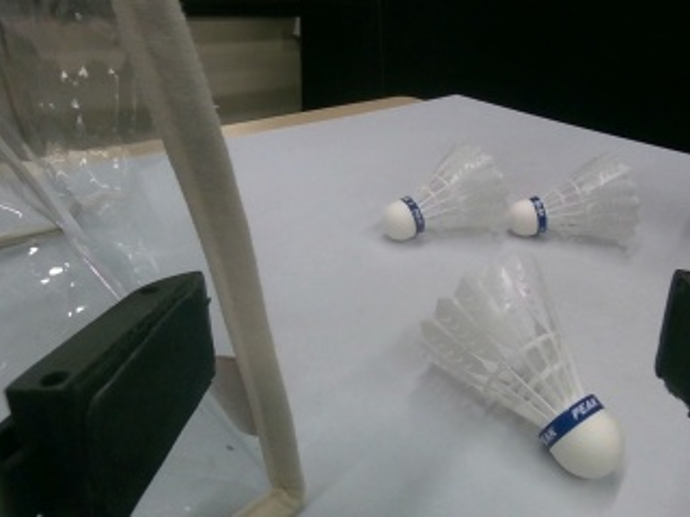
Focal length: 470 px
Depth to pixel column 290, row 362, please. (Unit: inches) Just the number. 8.5
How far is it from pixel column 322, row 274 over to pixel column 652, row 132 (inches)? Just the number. 28.0
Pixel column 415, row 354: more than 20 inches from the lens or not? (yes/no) no
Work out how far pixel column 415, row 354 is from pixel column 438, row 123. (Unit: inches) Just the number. 15.8
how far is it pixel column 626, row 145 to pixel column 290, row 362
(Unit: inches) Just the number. 19.6
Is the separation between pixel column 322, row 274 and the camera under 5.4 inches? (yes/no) no
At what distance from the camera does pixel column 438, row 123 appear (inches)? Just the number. 21.9
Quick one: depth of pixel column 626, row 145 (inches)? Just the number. 20.4
